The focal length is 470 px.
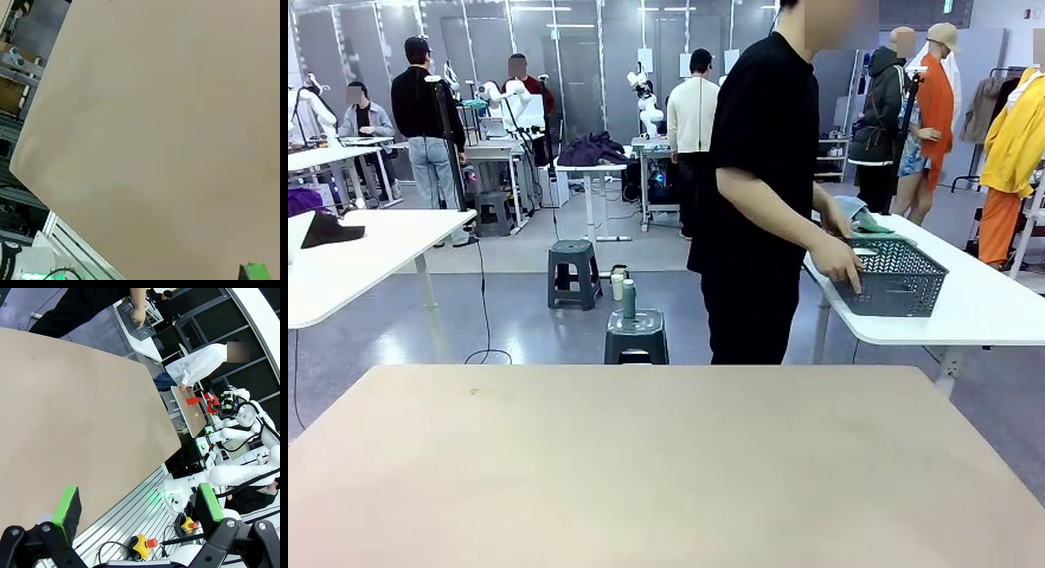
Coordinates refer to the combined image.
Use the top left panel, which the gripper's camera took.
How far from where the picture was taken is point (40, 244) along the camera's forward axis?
123.7cm

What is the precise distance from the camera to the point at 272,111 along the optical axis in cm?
56.6

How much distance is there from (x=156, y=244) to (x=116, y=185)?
16.3cm

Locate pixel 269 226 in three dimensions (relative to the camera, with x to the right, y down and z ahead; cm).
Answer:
(14.8, 9.8, 51.3)

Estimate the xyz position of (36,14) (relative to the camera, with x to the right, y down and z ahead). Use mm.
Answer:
(-1204, -1489, 5287)

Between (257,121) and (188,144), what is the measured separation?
0.126 m

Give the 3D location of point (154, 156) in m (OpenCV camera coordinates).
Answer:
(0.023, 0.025, 0.732)

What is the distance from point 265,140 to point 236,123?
5.9cm

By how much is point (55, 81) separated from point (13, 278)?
1.664ft

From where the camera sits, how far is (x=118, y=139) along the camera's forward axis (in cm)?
83.4

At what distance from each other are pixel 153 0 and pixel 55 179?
42.6cm

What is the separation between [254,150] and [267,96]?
7.1 cm

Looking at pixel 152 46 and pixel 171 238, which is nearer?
pixel 171 238

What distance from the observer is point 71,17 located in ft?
4.035

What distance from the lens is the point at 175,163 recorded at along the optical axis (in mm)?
684

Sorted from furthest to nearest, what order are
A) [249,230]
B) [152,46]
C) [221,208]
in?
[152,46] > [221,208] > [249,230]

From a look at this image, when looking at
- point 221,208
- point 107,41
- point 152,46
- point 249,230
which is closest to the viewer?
point 249,230

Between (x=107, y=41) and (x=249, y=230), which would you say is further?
(x=107, y=41)

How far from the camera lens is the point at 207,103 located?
66.9 centimetres

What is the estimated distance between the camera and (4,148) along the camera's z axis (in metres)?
2.317

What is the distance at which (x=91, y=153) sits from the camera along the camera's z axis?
89.8cm

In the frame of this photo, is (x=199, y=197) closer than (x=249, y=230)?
No

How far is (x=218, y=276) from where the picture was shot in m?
0.545
